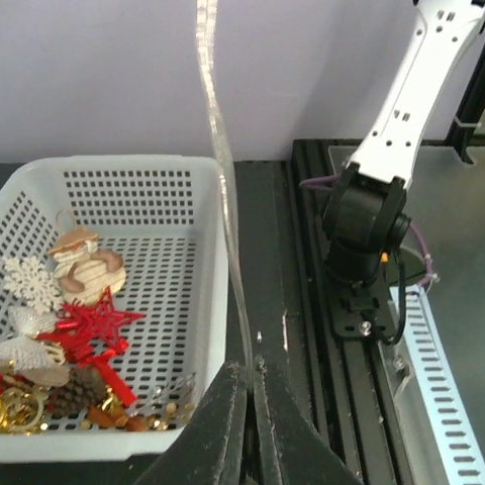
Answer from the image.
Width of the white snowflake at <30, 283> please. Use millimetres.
76 mm
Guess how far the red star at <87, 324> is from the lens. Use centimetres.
42.9 cm
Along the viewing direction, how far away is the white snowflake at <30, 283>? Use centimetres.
43.7 cm
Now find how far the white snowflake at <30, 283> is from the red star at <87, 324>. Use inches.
3.2 in
